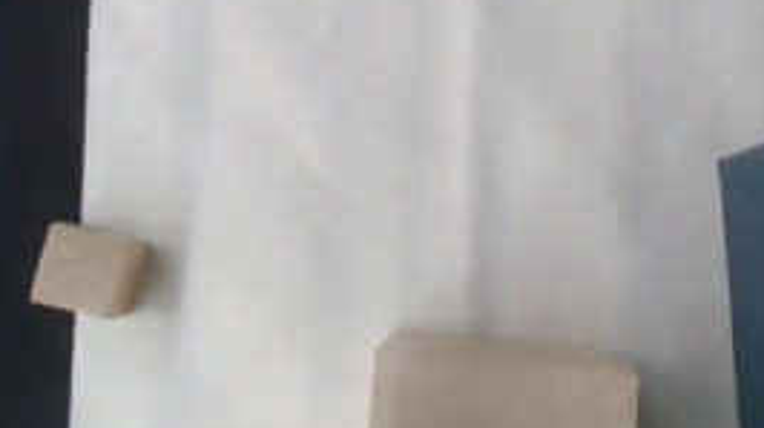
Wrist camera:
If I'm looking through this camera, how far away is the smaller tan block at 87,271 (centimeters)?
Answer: 32.0 centimeters.
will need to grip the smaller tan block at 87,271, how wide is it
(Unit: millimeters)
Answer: 23 millimeters.
